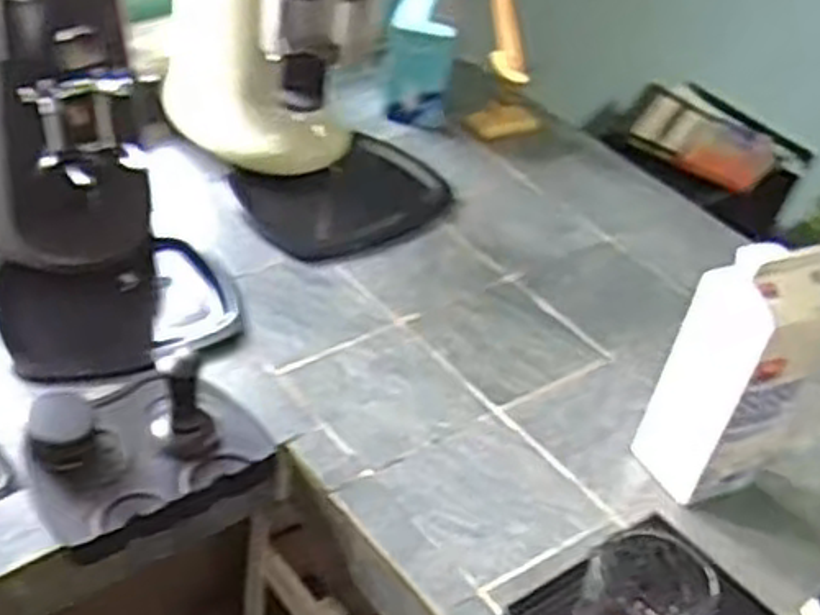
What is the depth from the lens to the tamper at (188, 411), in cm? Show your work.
Edges: (180, 350), (193, 459)
True size across the line of sight ~ 9.5 cm
Size in pixels = sqrt((193 - 180)**2 + (459 - 350)**2) = 110 px
Focal length ~ 1040 px
Distance = focal length * true size / size in pixels = 1040 * 9.5 / 110 = 89.8 cm
